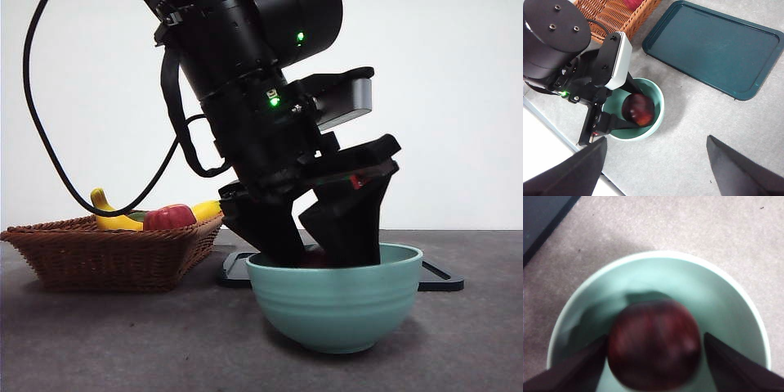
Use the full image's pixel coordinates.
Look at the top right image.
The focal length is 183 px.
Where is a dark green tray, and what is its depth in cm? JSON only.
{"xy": [715, 48], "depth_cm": 38.7}
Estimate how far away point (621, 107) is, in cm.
35.3
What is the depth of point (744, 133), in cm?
31.7
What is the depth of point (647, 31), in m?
0.454
